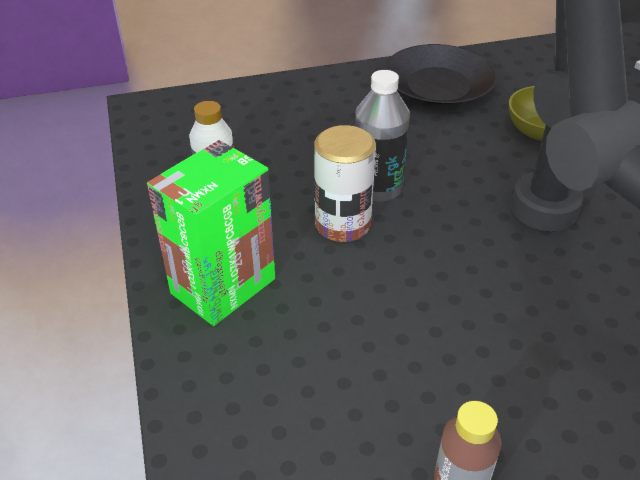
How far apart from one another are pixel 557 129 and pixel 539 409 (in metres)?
0.26

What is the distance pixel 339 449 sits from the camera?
2.115ft

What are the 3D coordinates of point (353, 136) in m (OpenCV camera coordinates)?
(0.036, -0.111, 0.780)

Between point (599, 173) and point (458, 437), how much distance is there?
23.5cm

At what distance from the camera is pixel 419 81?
1083 millimetres

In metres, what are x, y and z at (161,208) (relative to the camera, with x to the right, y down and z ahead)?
(-0.149, -0.030, 0.682)

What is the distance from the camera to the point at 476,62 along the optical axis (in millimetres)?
1096

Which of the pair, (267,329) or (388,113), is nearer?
(267,329)

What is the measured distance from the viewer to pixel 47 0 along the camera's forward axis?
2140 mm

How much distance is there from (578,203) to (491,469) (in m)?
0.38

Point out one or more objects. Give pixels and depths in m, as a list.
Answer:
- box (214, 229): 0.671 m

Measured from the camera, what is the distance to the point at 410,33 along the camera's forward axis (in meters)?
2.62

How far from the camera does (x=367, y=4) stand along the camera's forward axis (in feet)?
9.15

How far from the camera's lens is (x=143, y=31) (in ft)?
8.65

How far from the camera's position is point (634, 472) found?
0.63m

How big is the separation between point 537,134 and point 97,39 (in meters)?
1.71

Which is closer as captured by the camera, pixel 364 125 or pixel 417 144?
pixel 364 125

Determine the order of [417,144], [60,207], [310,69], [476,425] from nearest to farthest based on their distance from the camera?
[476,425] → [417,144] → [310,69] → [60,207]
